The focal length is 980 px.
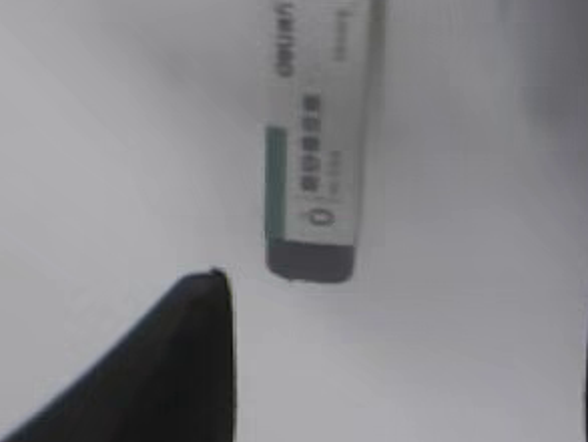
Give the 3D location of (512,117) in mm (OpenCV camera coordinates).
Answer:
(37, -17, 164)

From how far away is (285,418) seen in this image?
0.20m

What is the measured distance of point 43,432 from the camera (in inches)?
3.48

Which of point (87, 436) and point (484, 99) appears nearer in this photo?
point (87, 436)

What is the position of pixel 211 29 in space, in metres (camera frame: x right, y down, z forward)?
(-0.014, -0.032, 0.164)

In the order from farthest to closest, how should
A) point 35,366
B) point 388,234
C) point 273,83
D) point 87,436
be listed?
point 35,366 → point 388,234 → point 273,83 → point 87,436

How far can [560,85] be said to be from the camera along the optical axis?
16.0 cm

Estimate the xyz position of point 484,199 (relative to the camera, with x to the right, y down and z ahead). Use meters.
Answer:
(0.034, -0.004, 0.173)

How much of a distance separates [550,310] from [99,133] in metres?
0.09

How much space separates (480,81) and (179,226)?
0.202 feet

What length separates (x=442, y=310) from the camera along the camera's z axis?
187 mm

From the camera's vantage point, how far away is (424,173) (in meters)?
0.17

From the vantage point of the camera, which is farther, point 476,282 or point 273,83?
point 476,282

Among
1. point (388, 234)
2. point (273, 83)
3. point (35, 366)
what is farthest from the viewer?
point (35, 366)

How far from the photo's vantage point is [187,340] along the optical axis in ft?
0.34

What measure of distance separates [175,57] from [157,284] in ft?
0.15

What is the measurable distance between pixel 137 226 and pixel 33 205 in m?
0.02

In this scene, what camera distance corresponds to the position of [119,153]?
0.18 meters

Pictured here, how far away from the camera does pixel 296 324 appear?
0.19 meters

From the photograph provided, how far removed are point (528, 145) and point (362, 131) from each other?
29mm

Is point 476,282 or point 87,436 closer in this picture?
point 87,436

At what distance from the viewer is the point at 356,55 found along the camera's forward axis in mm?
153

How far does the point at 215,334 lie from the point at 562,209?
0.273 feet
